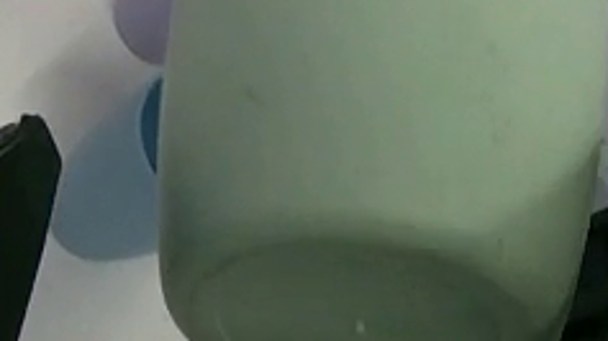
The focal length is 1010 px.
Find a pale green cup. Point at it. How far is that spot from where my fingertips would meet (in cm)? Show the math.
Where the fingertips would meet: at (330, 149), depth ≈ 14.9 cm
Pale green cup: at (388, 62), depth ≈ 12.5 cm
Ahead = object depth - fingertip depth = 12.5 - 14.9 = -2.4 cm
Right of the fingertips ≈ 0.8 cm
Down from the fingertips ≈ -1.4 cm
Straight-line distance = sqrt(ahead^2 + right^2 + down^2) = sqrt((-2.4)^2 + 0.8^2 + (-1.4)^2) = 2.9 cm
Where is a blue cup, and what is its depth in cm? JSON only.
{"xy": [103, 221], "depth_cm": 47.6}
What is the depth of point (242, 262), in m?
0.123
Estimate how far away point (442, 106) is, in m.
0.124
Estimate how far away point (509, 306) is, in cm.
12.6
